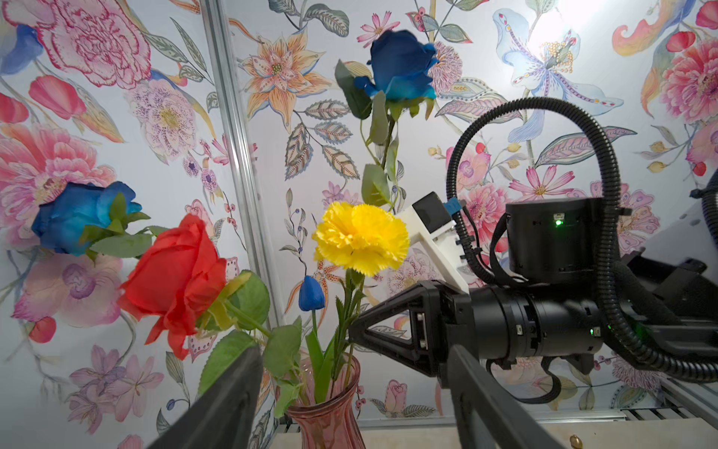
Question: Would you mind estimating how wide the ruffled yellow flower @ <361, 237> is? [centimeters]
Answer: 4.8 cm

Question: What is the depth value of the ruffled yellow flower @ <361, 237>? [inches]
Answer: 7.1 in

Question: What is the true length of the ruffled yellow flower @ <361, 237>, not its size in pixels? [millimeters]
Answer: 71 mm

